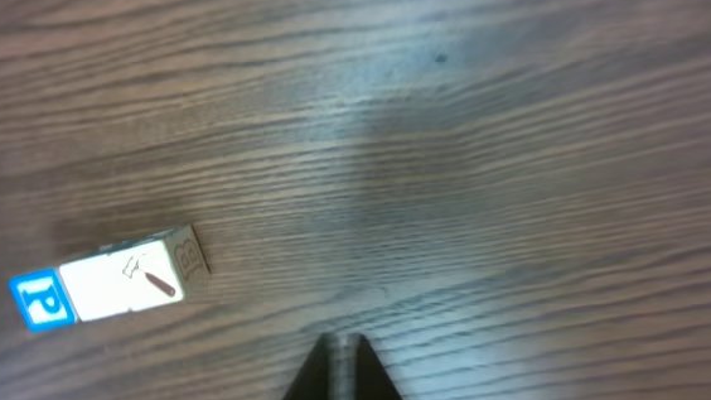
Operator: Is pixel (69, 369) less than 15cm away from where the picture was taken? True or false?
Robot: False
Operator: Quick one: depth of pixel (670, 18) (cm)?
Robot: 17.2cm
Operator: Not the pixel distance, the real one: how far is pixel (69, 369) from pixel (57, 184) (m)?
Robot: 0.116m
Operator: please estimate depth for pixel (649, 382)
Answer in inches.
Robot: 8.0in
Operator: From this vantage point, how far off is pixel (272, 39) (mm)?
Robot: 189mm
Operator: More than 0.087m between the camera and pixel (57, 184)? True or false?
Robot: True
